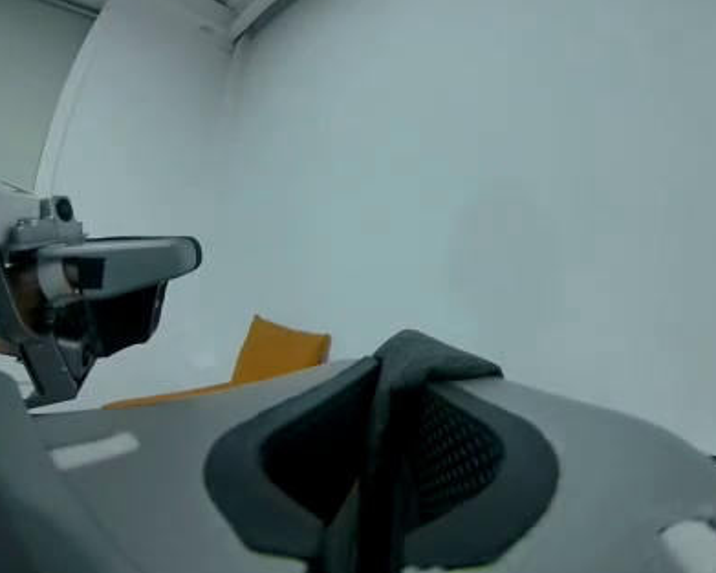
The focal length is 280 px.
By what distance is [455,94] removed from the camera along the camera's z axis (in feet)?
1.985

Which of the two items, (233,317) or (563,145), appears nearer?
(563,145)

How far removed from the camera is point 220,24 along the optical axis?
4.247 feet

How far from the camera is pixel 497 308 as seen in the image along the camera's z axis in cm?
58.5

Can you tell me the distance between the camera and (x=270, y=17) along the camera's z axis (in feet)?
4.283

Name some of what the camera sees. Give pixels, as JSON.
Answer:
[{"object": "dark fabric strap", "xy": [418, 361]}]

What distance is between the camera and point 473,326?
62.3 centimetres

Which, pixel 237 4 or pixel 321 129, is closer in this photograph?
pixel 321 129

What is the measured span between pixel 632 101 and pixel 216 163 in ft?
6.449

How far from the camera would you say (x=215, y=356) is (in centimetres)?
151.4

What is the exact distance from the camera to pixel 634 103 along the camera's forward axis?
0.330 meters

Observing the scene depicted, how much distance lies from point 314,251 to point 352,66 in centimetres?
71.8

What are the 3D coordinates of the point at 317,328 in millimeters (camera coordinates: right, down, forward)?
(-138, 145, 964)

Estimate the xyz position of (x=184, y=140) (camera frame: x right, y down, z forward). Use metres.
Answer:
(-1.101, -0.847, 1.424)

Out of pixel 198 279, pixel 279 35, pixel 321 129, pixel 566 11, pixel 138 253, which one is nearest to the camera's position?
pixel 138 253

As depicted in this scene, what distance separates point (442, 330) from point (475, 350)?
0.094 metres

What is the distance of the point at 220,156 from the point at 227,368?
1243 mm

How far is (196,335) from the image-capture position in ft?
5.391
